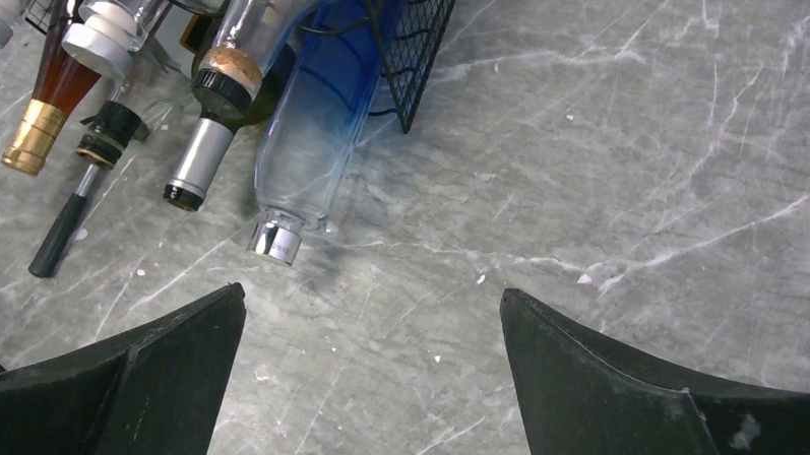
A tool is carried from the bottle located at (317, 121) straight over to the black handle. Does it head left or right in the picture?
left
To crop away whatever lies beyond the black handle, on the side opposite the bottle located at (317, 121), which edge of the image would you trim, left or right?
left
